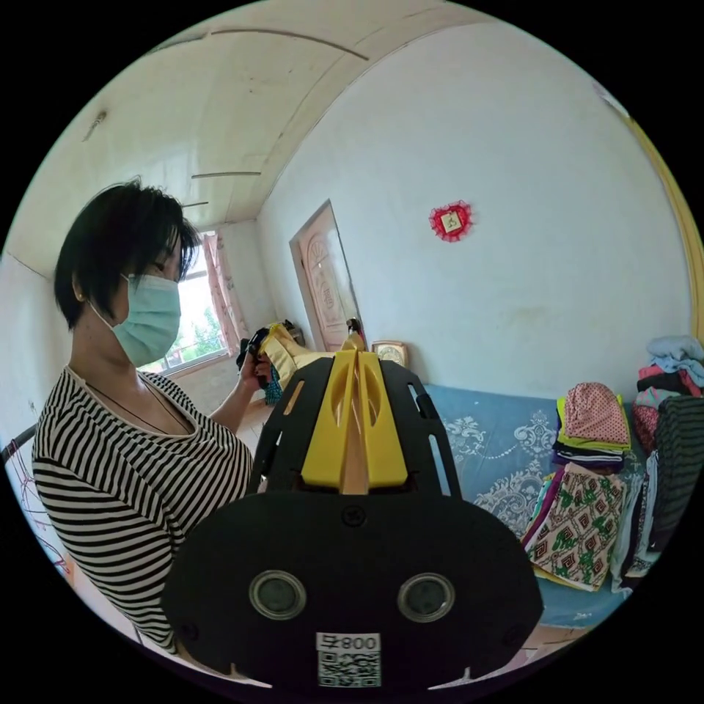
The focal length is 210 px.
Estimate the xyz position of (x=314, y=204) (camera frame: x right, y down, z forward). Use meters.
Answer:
(-0.458, -1.796, 2.038)

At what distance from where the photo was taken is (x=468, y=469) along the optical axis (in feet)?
2.60

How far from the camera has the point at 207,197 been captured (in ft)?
6.99

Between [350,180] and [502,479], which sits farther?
[350,180]

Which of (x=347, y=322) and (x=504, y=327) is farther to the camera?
(x=347, y=322)

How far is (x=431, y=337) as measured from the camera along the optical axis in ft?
5.15

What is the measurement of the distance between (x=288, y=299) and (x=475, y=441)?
3156 millimetres

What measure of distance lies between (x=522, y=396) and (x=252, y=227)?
4821 millimetres

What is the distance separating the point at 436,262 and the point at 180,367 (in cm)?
423.0

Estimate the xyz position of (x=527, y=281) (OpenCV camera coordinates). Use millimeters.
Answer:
(1034, -443, 909)

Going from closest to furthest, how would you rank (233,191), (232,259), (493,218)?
1. (493,218)
2. (233,191)
3. (232,259)

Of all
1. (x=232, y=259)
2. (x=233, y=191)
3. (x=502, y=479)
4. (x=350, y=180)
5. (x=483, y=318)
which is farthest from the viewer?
(x=232, y=259)

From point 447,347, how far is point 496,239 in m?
0.85

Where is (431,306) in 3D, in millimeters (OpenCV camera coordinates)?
(601, -378, 1488)

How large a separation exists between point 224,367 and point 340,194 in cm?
332.3

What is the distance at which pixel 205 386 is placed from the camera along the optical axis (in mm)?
3154

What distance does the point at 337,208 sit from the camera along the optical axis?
1.82 meters

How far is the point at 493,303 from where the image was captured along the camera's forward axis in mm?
1121

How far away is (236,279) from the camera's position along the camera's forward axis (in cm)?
326.2

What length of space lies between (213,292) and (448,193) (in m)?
3.62

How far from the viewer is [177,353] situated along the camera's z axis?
297.9 cm

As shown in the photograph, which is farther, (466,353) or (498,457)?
(466,353)

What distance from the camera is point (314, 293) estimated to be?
277.6 centimetres
